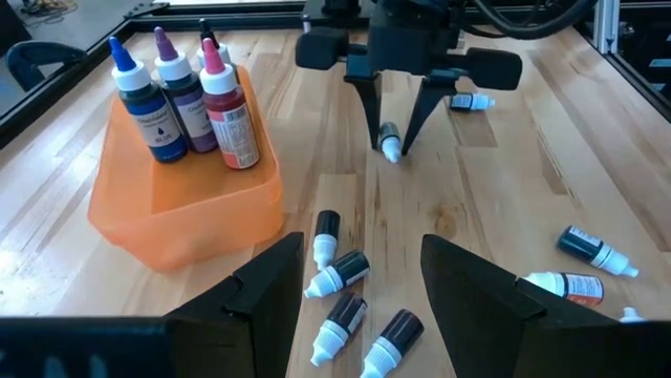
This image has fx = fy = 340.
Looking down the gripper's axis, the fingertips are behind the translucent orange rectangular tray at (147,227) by 10 cm.
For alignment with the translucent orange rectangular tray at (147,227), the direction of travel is left.
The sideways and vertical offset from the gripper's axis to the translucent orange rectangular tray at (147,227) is 13 cm left and 4 cm down.
